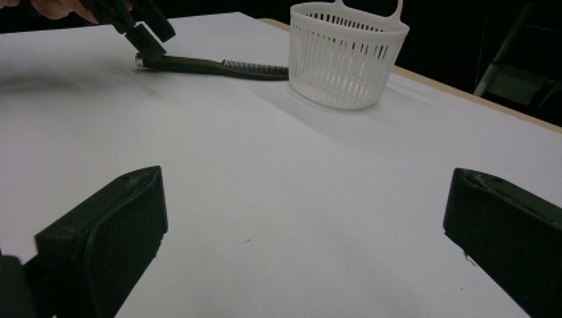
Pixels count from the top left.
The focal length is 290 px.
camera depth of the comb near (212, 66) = 38.9 cm.
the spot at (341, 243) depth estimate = 19.8 cm.
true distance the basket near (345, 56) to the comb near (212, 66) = 18.2 cm.
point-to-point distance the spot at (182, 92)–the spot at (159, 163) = 13.6 cm.
